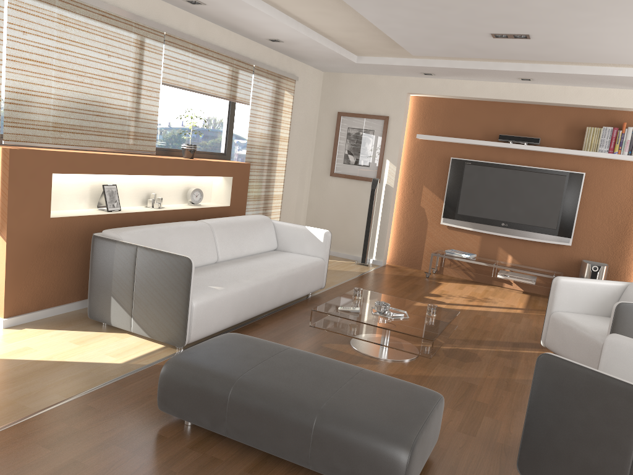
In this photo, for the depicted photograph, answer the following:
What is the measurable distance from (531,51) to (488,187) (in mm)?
2364

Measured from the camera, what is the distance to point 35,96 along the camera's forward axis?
3.70 meters

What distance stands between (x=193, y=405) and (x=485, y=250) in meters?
5.34

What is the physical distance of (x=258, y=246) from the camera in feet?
17.5

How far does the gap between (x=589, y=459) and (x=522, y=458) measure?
1.06 ft

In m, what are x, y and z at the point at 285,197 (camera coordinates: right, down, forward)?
(-0.40, -0.53, 7.24)

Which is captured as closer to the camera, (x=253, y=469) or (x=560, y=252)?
(x=253, y=469)

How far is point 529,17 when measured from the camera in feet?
12.5

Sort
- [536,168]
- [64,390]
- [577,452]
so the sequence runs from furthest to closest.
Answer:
1. [536,168]
2. [64,390]
3. [577,452]

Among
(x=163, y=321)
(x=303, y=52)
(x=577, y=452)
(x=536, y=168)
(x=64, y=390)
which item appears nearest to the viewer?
(x=577, y=452)

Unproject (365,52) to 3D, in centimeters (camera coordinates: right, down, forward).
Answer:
(56, -211, 626)

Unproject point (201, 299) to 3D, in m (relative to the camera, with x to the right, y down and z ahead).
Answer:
(-0.77, 0.42, 3.67)

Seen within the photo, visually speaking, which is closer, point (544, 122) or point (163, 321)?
point (163, 321)

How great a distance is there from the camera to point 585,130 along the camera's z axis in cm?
651

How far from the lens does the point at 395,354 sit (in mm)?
4077

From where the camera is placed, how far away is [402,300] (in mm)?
4510

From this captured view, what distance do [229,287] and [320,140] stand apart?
4.15 metres

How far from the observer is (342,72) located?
739 centimetres

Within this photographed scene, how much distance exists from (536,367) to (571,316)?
2.08 metres

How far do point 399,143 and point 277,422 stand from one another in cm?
539

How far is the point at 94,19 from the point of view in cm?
403

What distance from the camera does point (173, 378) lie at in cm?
265
